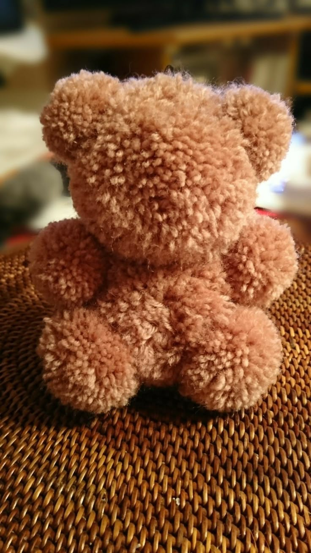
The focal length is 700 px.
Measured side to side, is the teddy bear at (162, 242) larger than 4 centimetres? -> Yes
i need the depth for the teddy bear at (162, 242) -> ~27.6 centimetres
